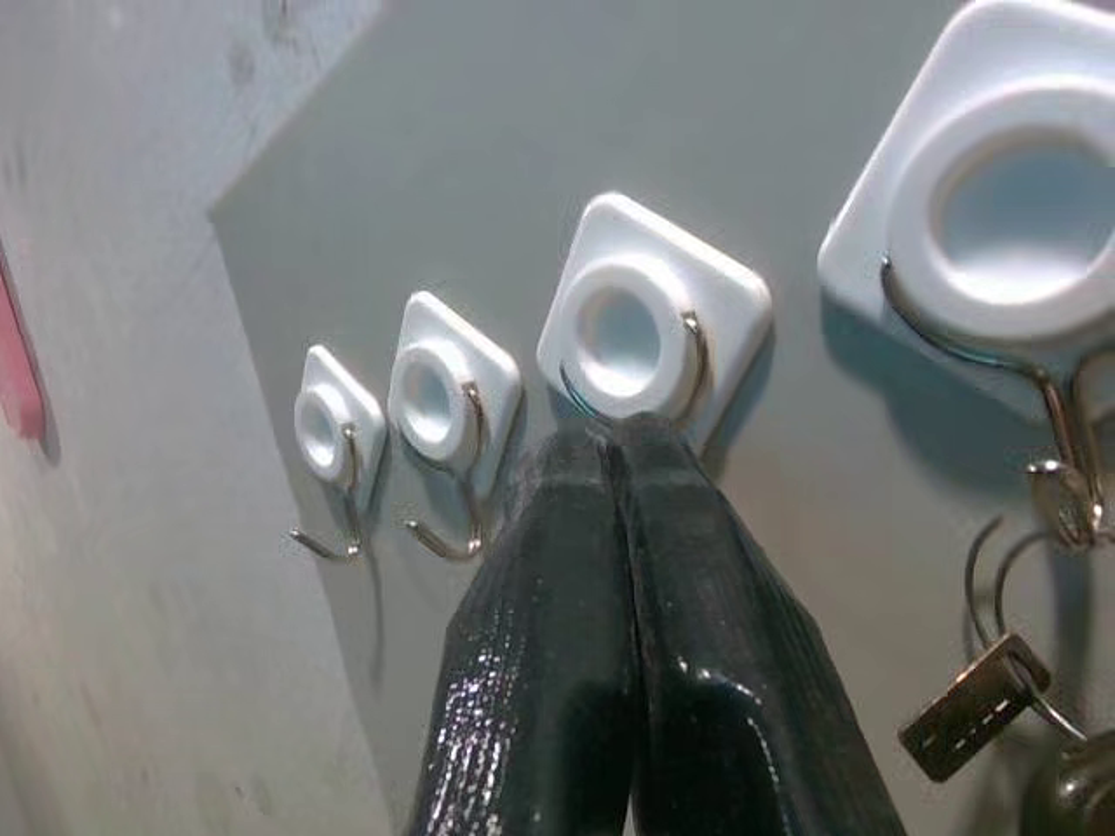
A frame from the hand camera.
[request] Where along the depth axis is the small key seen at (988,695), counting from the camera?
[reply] 98mm
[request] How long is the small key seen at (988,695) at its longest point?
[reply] 22mm
